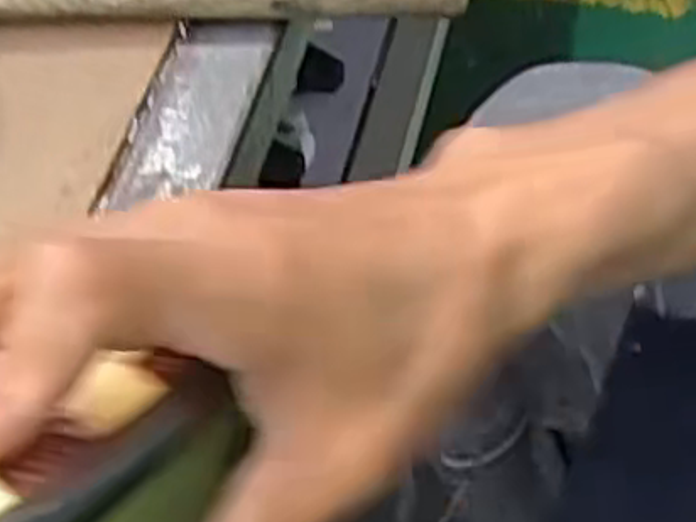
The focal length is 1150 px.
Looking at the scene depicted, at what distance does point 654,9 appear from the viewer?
158.4 centimetres

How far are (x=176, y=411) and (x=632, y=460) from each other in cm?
17.6

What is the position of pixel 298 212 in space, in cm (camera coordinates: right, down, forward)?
(-1.1, -1.1, 25.3)

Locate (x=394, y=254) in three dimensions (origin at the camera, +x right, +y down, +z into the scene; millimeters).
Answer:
(10, -2, 256)

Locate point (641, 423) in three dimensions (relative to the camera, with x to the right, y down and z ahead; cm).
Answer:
(9.0, 5.0, 36.8)

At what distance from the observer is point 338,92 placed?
99.6cm

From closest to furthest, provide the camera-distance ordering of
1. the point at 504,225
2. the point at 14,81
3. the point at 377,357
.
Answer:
the point at 377,357 < the point at 504,225 < the point at 14,81

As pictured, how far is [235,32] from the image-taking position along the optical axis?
46.5 cm

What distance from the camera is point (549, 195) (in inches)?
10.97

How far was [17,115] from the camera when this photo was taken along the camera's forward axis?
17.43 inches

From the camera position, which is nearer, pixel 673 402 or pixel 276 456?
pixel 276 456

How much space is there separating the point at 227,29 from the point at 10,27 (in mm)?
91

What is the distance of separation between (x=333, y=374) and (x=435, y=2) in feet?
0.819

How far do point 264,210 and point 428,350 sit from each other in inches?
1.85

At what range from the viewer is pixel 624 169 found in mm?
285

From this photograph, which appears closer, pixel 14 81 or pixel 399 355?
pixel 399 355

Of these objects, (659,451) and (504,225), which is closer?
(504,225)

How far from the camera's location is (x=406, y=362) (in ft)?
0.825

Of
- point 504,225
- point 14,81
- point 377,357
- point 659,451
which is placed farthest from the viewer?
point 14,81

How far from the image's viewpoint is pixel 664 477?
367 millimetres

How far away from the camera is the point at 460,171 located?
0.940ft

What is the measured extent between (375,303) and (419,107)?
747 mm
